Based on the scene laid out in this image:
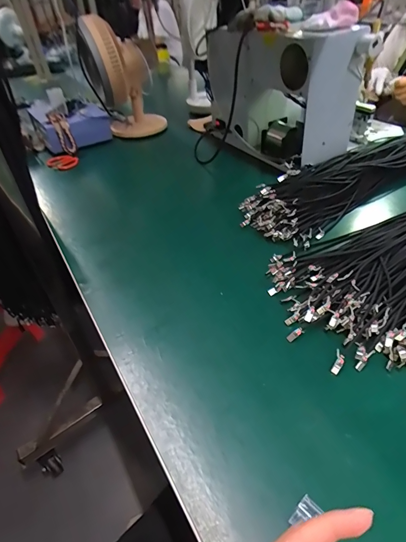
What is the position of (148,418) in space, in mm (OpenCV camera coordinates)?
(-63, 170, 394)

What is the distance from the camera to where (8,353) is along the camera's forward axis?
44.88 inches

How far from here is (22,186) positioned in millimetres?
874

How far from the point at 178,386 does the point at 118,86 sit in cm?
89.1

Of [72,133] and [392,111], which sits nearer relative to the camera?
[72,133]

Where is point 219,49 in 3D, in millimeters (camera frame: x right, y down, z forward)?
(41, -556, 855)

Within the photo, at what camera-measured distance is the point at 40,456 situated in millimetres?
987

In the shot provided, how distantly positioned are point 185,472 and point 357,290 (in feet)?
1.080

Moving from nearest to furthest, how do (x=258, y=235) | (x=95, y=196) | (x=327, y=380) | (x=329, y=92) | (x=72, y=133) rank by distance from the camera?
(x=327, y=380)
(x=258, y=235)
(x=329, y=92)
(x=72, y=133)
(x=95, y=196)

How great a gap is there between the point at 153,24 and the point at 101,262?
208.3cm

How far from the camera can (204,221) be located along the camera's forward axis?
1319 millimetres

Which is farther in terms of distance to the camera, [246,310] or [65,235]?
[65,235]

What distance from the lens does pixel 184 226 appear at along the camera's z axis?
4.252 feet

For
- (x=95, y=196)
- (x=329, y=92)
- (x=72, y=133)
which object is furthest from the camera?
(x=95, y=196)

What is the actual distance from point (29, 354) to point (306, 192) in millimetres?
1010

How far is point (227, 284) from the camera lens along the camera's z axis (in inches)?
21.97

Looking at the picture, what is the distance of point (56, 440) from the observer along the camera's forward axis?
1001 millimetres

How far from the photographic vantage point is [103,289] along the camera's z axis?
1.868ft

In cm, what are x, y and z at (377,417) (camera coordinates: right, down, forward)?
(19.3, 16.2, 37.6)

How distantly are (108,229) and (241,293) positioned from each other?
0.741 m

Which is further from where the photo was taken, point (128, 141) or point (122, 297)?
point (128, 141)

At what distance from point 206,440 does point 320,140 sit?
68.3 centimetres

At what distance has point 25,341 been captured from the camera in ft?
3.742
